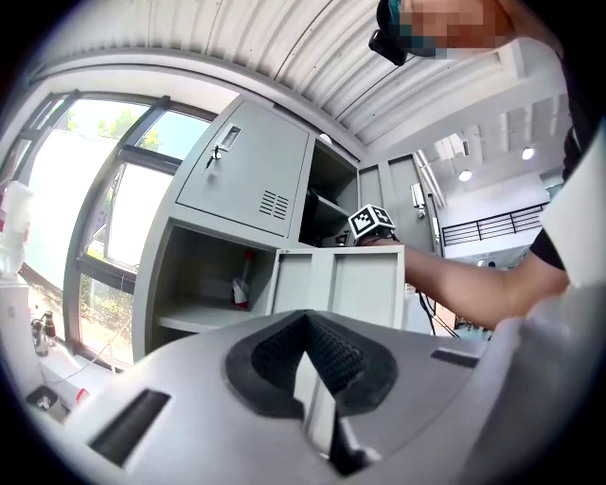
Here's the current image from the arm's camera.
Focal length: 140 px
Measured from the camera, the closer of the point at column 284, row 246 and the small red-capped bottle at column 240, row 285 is the point at column 284, row 246.
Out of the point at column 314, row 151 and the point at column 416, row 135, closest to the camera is the point at column 314, row 151.
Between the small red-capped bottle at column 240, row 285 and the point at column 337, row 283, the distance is 40.8 centimetres.
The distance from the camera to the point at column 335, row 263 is 23.9 centimetres.
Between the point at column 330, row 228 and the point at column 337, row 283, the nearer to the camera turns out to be the point at column 337, row 283.
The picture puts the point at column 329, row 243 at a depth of 42.3 centimetres.
